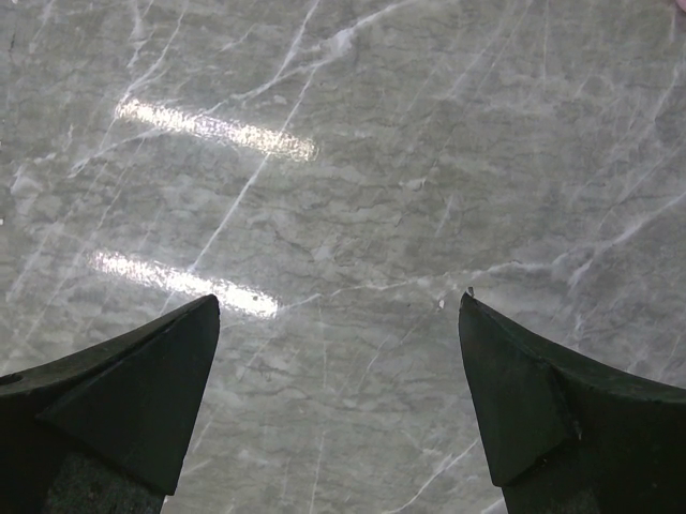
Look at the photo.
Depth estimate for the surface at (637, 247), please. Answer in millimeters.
268 millimeters

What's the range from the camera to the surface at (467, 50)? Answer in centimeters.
26.5 centimeters

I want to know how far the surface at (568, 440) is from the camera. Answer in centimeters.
7.3 centimeters

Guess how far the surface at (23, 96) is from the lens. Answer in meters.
0.298 meters

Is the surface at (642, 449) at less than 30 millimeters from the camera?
no

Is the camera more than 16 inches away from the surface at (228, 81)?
no

